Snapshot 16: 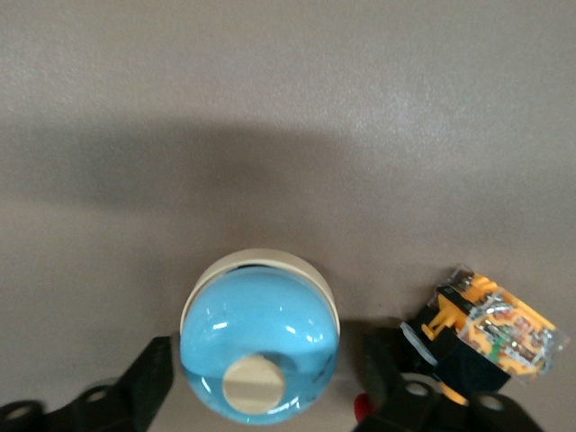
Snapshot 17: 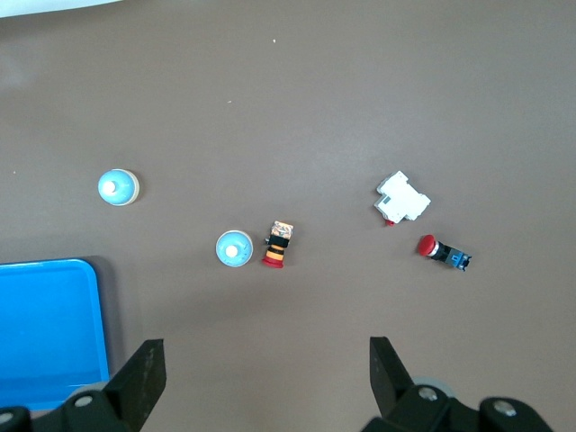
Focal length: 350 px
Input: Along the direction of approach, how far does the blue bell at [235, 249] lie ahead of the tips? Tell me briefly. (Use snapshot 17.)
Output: Around 41 centimetres to go.
